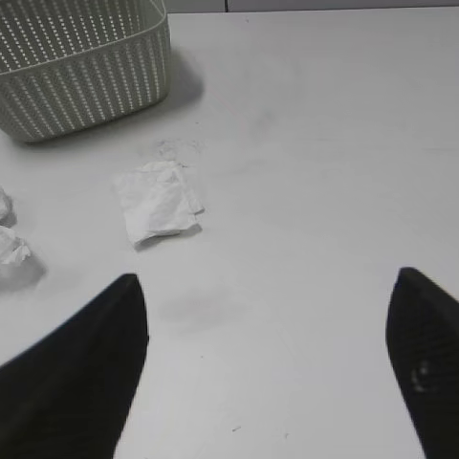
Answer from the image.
What's the image-vertical offset of the basket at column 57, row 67 from the gripper's line in the wrist camera? (in metres) Answer in JSON. Positive means down.
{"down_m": -0.016}

How far left/right must the TCP travel to sit in line with the basket? (in metres) Answer in JSON. Use signs: + is right.
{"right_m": -0.183}

how far forward must the claw go to be level with the basket
(in metres) Answer in JSON.
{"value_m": 0.346}

